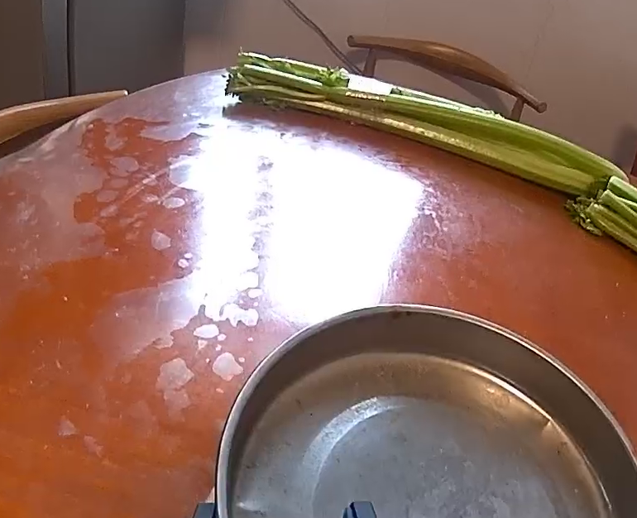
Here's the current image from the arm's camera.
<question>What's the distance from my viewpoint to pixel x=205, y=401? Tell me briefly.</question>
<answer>197 millimetres or so.</answer>
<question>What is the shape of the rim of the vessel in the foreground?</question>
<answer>Round</answer>
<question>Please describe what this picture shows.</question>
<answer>The picture shows a glossy reddish-brown table with a metal pan in the foreground and celery lying near the far edge, with wooden chairs behind it.</answer>
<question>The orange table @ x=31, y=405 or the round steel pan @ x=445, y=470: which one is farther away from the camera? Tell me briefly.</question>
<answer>The orange table, I'd say.</answer>
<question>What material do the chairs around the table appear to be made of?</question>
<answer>The chairs appear to be made of wood.</answer>
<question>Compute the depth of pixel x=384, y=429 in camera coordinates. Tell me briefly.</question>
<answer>Depth: 155 millimetres.</answer>
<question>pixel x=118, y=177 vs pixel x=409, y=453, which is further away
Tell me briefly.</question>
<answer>Pixel x=118, y=177 is the more distant one.</answer>
